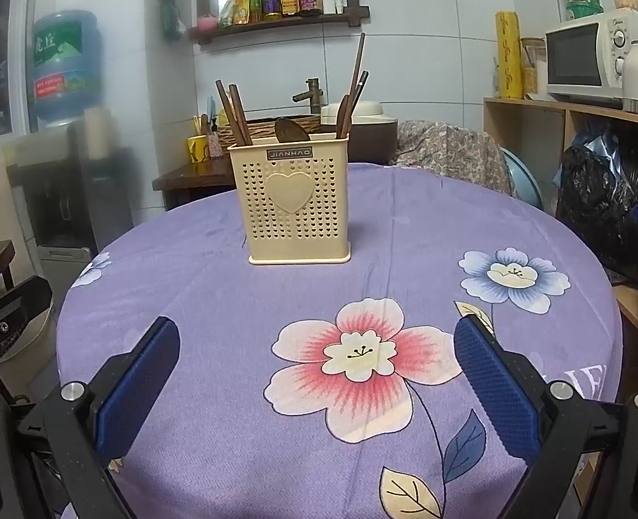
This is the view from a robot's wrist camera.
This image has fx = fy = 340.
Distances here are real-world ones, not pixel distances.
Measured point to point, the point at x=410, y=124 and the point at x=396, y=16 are 529 millimetres apart.
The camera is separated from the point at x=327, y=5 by 1082 millimetres.
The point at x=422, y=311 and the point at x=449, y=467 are 175 millimetres apart.
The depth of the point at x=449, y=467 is 177 millimetres.
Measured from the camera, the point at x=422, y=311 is 331 millimetres away.
